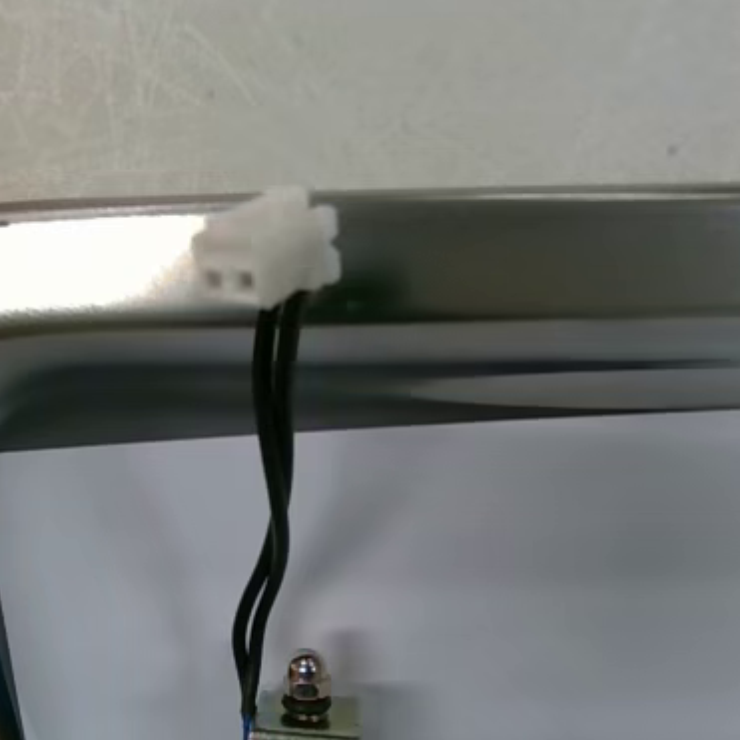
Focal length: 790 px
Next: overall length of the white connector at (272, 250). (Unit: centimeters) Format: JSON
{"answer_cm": 1.4}
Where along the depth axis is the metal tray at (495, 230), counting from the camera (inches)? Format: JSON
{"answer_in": 2.8}
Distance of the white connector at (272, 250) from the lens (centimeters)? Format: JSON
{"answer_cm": 7.0}
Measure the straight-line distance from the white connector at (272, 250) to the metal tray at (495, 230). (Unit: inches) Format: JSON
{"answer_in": 0.8}
